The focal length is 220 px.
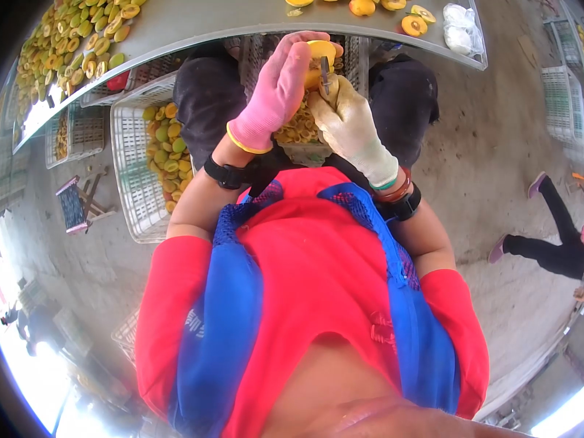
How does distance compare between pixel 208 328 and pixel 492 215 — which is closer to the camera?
pixel 208 328

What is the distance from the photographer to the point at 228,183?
297mm

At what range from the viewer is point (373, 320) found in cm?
19.2

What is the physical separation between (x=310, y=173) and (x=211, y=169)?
19.8 centimetres

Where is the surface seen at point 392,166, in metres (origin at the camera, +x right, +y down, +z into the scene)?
(0.127, -0.067, 0.259)

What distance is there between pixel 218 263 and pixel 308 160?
695mm

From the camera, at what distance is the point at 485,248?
921mm

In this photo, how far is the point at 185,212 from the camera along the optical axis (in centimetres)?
30.9

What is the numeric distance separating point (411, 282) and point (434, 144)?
0.84 metres

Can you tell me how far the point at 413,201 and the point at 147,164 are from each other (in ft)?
3.04

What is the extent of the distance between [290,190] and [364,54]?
45.7cm

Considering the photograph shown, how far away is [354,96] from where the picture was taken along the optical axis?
0.22m

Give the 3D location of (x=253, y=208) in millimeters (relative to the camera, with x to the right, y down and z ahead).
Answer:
(-60, -16, 346)

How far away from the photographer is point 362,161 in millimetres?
256

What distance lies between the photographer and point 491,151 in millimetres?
758

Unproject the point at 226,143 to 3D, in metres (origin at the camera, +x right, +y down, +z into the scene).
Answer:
(-0.086, -0.097, 0.270)

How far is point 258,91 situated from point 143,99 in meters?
0.73

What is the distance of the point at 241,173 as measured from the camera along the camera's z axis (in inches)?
11.67

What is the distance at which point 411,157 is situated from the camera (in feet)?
1.31
